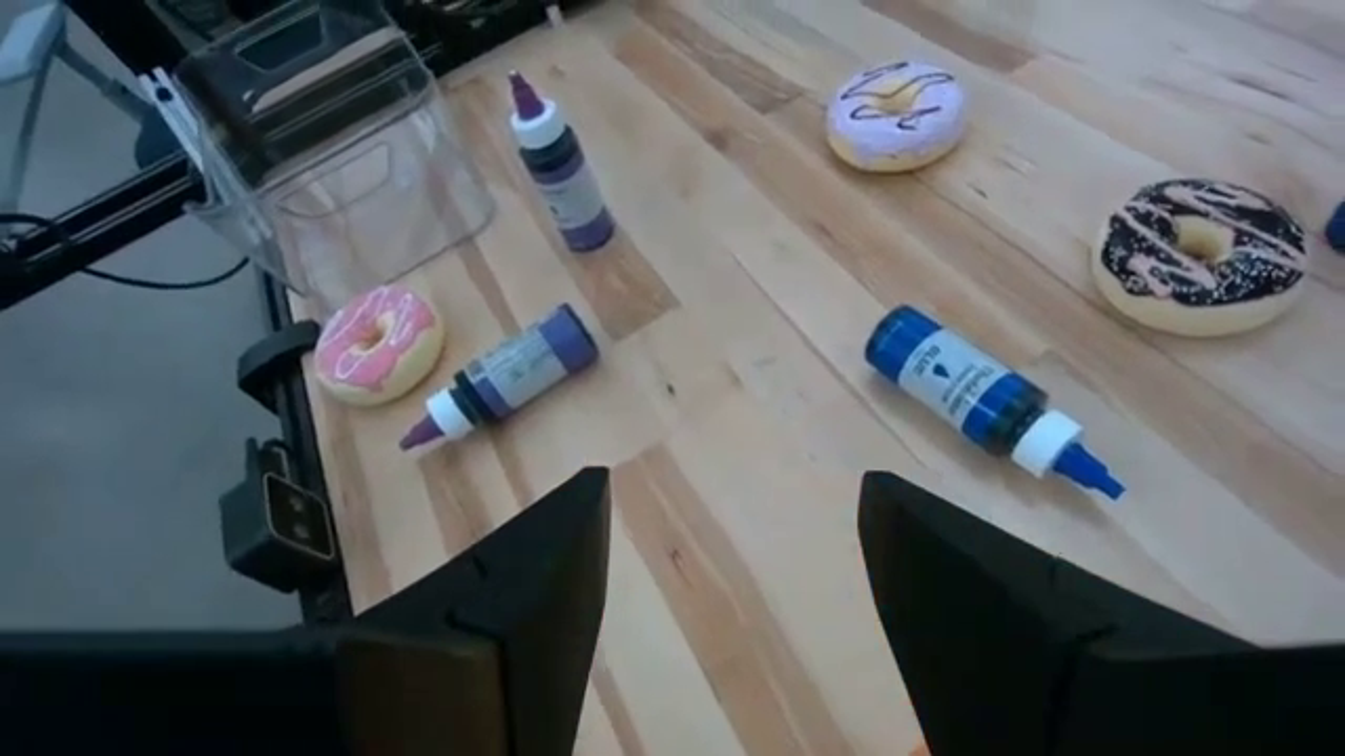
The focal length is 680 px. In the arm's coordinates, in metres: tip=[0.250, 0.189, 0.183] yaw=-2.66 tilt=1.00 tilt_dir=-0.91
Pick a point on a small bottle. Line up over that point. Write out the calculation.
Small bottle: pixel (982, 397)
Spot straight below the gripper: (838, 713)
Offset right in the image ≈ 0.078 m
Offset up in the image ≈ 0.114 m
Image right, in the arm's axes = (cos(yaw), sin(yaw)) = (cos(-2.66), sin(-2.66)) = (-0.886, -0.463)
Image up, in the arm's axes = (-sin(yaw), cos(yaw)) = (0.463, -0.886)
Move = offset right * image right + offset up * image up = 0.078 * (-0.886, -0.463) + 0.114 * (0.463, -0.886) = (-0.016, -0.137) m
Goal = tip + move = (0.250, 0.189) + (-0.016, -0.137) = (0.234, 0.052) m
Distance to move = sqrt((-0.016)^2 + (-0.137)^2) = 0.138 m
Lined up before the move (within 0.02 m)? 0.138 >= 0.02, so no
